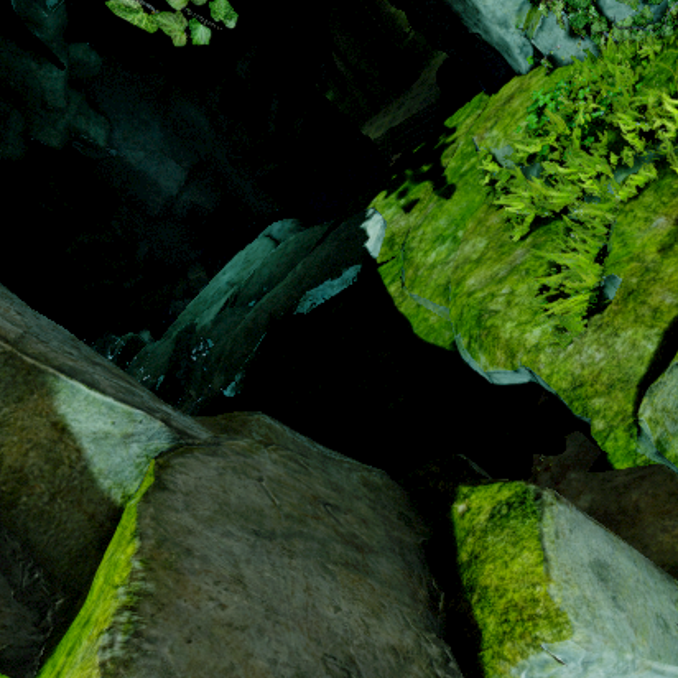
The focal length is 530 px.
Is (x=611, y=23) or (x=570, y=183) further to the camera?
(x=611, y=23)

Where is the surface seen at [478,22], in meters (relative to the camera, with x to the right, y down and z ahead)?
(1.56, -3.61, 6.87)

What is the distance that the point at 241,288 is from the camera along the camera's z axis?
1401 cm

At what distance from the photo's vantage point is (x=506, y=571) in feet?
7.60

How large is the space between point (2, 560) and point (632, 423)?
12.7 feet

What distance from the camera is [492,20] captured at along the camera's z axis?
21.7 ft

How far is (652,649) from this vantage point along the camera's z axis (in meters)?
2.23

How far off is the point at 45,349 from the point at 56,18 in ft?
62.3

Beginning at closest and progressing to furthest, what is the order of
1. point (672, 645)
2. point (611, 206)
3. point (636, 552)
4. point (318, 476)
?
point (672, 645) → point (636, 552) → point (318, 476) → point (611, 206)

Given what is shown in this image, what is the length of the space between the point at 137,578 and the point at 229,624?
0.32 metres

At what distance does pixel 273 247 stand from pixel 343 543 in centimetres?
1348

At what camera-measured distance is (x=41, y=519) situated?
203cm

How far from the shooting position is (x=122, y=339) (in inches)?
635

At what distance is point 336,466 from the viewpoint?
3.45 m

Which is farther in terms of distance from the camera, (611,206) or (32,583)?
(611,206)

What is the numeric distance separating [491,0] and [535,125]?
1.67m

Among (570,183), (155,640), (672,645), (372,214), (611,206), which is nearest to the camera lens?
(155,640)

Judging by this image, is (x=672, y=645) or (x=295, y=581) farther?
(x=672, y=645)

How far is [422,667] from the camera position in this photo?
1891mm

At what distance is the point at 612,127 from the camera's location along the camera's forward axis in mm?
5179

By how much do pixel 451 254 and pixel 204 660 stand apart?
650cm

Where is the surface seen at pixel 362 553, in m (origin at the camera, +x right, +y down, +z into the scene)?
(0.11, 1.08, 2.54)

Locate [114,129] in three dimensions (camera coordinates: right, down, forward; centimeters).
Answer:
(-880, -799, 2084)
